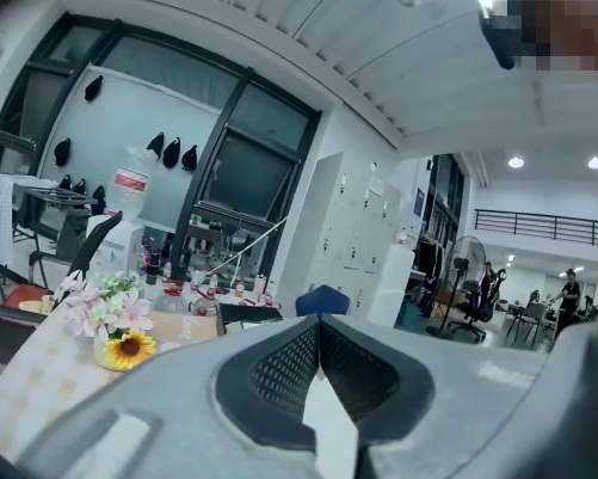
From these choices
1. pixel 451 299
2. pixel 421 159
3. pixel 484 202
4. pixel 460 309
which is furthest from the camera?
pixel 484 202

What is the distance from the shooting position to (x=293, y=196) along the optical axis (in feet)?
6.202

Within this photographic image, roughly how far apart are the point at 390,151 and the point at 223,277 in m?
2.700

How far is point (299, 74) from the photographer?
4.592 feet

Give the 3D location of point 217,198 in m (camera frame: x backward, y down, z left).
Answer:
(-1.833, -0.419, 0.867)

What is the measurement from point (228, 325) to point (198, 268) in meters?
1.598

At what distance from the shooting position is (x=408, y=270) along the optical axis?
190.8 centimetres

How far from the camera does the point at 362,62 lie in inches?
49.13

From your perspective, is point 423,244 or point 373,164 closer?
point 373,164

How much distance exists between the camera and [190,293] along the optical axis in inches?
53.39

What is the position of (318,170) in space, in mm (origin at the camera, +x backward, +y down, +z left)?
(-1583, -640, -168)

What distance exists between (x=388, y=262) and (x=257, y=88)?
2409mm

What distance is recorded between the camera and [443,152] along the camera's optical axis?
1.704 meters

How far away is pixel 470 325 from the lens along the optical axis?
2.041 metres

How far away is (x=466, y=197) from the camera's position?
14.559 ft

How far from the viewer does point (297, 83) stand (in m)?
1.499

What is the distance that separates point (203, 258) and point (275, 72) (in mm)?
2045

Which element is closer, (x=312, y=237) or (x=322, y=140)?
(x=312, y=237)

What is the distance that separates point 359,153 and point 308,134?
0.661 m

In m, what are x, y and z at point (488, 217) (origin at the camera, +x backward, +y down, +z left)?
(-4.335, -0.650, -6.650)

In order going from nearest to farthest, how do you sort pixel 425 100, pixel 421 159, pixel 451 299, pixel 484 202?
pixel 425 100, pixel 451 299, pixel 421 159, pixel 484 202

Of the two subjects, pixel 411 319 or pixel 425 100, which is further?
pixel 411 319

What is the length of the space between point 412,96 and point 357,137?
2.645 feet
